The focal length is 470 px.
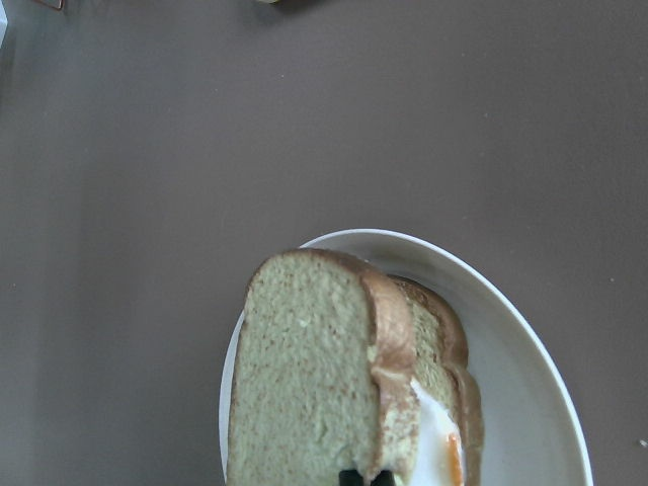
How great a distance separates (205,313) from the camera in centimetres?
35.1

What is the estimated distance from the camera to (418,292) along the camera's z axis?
0.209m

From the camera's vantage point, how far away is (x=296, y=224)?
29.3 centimetres

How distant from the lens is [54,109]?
629mm

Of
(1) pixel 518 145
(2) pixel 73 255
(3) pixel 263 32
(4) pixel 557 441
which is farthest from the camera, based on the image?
(2) pixel 73 255

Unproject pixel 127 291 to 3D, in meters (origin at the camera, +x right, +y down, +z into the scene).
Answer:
(-0.186, 0.047, 0.439)

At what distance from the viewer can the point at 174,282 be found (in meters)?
0.384

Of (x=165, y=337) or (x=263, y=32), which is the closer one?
(x=263, y=32)

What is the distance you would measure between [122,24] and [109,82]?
62 millimetres

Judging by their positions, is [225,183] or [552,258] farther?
[225,183]

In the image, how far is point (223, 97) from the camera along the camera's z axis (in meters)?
0.359

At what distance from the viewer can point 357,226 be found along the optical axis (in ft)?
0.850

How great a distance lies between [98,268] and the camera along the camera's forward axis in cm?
48.6

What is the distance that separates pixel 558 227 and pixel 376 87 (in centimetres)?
12.4

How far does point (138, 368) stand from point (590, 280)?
14.43 inches

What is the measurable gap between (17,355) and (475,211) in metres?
0.682

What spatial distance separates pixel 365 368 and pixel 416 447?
25mm

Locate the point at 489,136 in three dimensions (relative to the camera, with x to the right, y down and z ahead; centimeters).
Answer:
(7.4, -4.8, 21.2)

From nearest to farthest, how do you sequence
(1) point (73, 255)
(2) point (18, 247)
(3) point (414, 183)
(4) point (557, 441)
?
1. (4) point (557, 441)
2. (3) point (414, 183)
3. (1) point (73, 255)
4. (2) point (18, 247)

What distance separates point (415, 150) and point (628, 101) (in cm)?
9.3

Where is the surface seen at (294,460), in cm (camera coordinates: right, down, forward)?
(-1.0, 6.7, 14.3)

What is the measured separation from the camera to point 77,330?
51.2 cm
